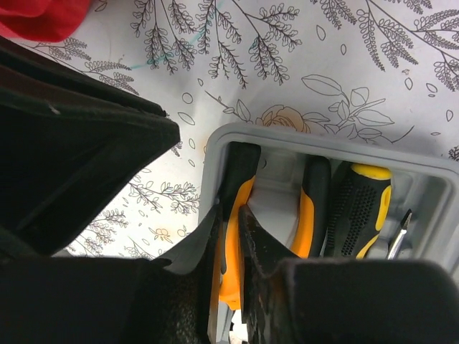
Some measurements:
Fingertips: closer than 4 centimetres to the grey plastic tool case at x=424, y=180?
no
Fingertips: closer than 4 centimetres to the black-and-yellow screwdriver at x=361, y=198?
no
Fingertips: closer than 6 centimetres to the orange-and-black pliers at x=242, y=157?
yes
